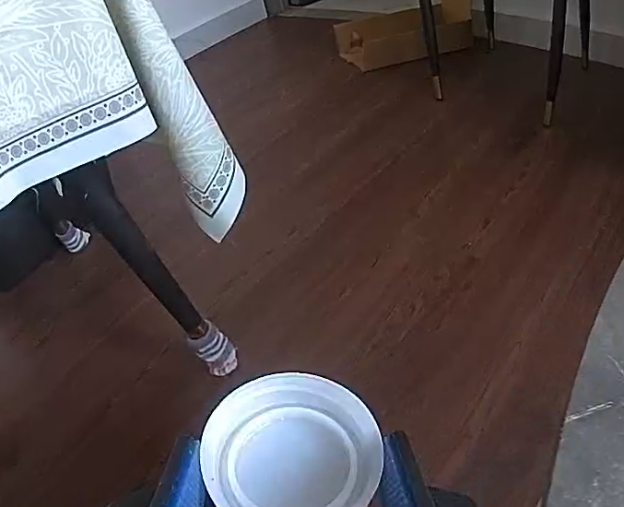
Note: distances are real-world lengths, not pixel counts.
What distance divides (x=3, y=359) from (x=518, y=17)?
163.9 cm

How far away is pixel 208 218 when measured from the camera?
23.32 inches

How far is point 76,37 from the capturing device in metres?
0.429

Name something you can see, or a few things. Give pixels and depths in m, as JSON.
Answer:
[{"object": "round white plastic lid", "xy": [289, 472], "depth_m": 0.119}]

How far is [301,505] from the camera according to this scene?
11.6 centimetres

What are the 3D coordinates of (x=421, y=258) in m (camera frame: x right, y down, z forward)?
(0.187, 0.007, 0.957)

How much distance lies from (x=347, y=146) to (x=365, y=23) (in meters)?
0.618

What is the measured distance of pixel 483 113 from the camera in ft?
4.278

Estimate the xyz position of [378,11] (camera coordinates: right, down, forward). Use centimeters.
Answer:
(25.8, -92.9, 202.3)

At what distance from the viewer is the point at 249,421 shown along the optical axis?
0.123 meters

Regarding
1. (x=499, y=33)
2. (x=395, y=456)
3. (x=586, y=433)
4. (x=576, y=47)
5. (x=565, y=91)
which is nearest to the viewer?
(x=395, y=456)

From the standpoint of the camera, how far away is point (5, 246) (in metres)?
1.053

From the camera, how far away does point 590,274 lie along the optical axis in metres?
0.858

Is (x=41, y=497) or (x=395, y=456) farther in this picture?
(x=41, y=497)

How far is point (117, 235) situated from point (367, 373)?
1.296 ft

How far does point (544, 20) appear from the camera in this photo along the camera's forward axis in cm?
150.3

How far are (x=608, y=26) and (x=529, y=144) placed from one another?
58.9 cm

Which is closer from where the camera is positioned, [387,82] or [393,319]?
[393,319]
